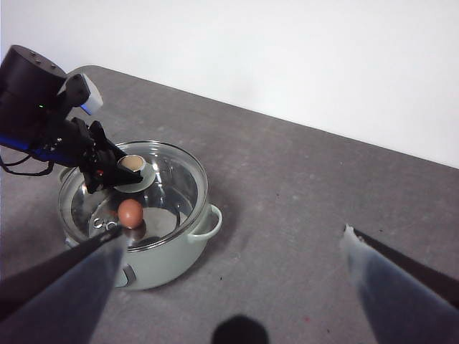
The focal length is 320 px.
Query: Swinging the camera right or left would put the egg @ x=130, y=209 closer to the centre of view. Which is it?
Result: left
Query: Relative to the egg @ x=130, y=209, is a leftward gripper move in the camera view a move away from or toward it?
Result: toward
